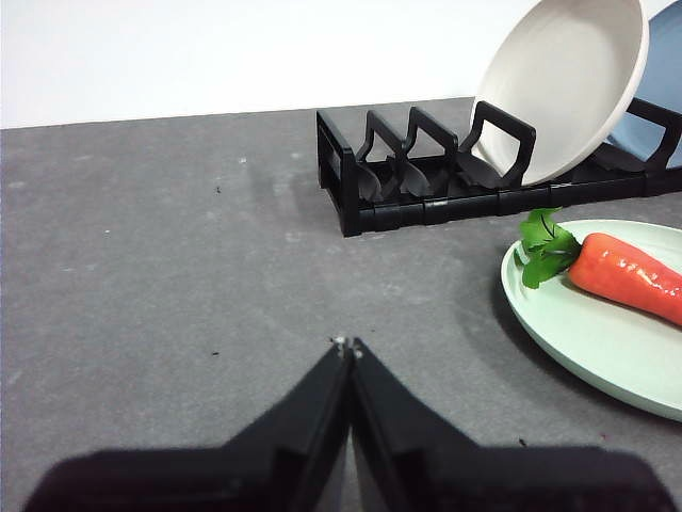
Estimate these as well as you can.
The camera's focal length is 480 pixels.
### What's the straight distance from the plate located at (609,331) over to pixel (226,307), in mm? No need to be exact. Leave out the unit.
255

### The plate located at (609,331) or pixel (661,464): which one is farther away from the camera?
plate located at (609,331)

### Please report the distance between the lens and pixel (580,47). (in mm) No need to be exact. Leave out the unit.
459

